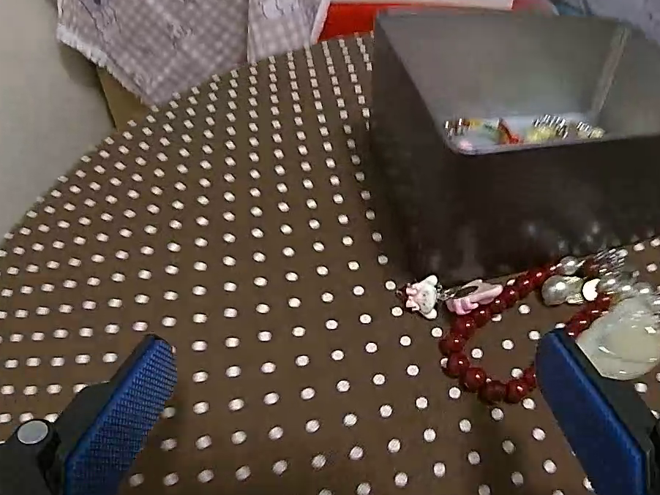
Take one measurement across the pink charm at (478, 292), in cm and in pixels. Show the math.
True span: about 1.8 cm
Opposite edges: (449, 309), (494, 284)
Span in the image = sqrt((494 - 449)^2 + (309 - 284)^2) = 51 px
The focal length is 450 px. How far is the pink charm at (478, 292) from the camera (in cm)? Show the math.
Distance = focal length * true span / span in the image = 450 * 1.8 / 51 = 15.9 cm
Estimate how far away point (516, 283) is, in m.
0.163
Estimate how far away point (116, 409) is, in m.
0.079
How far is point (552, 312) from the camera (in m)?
0.160
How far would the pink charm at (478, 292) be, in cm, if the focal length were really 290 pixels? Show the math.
Distance = focal length * true span / span in the image = 290 * 1.8 / 51 = 10.2 cm
